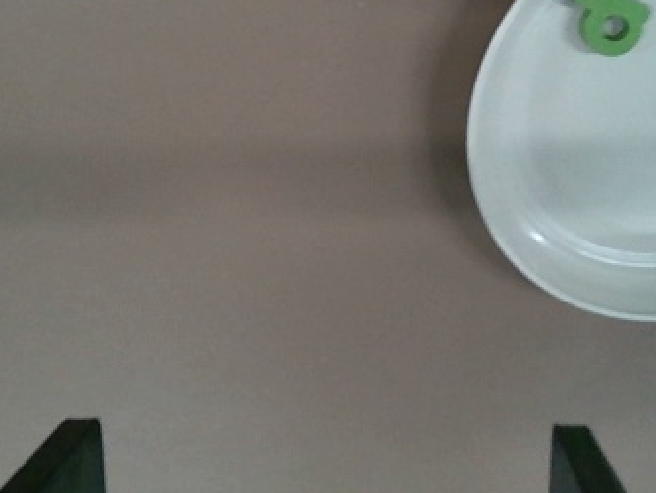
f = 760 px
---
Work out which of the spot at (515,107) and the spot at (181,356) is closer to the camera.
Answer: The spot at (515,107) is closest.
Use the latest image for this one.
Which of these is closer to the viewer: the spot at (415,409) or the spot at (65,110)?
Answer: It looks like the spot at (65,110) is nearer.
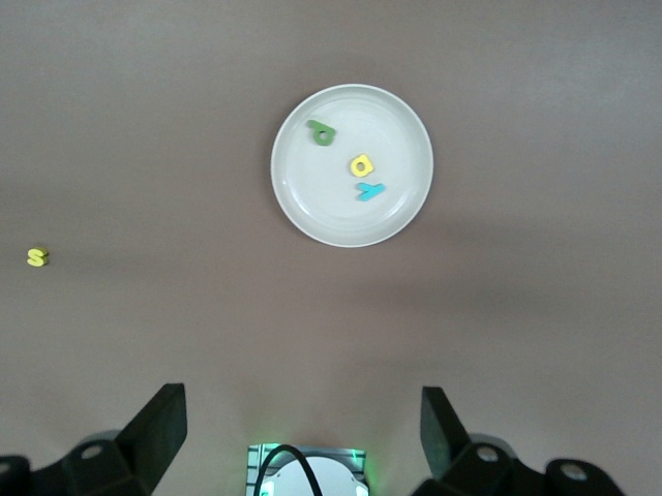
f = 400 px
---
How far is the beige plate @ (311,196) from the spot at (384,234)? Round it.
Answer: It comes to 11 cm.
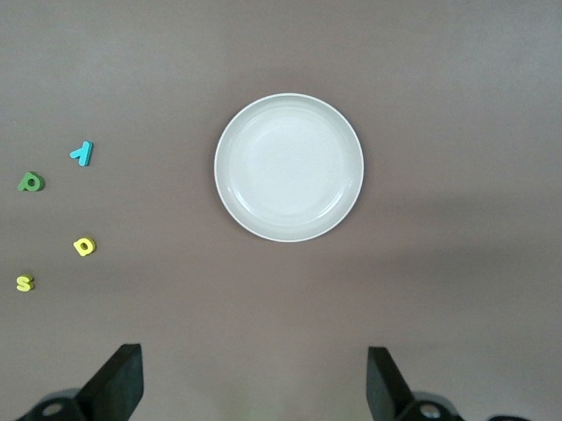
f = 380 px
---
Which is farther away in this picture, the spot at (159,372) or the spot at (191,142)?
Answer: The spot at (159,372) sits farther back.
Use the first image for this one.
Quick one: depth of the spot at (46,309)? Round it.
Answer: It's 38 cm away.
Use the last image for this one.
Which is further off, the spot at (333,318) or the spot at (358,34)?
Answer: The spot at (333,318) is the more distant one.
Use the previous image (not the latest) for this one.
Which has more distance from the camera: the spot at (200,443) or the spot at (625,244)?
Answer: Farther: the spot at (200,443)
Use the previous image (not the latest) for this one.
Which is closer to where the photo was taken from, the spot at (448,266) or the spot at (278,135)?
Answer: the spot at (278,135)
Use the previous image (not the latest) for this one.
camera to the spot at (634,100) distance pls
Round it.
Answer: Approximately 50 cm.
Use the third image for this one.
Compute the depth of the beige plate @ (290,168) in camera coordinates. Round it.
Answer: Around 53 cm.
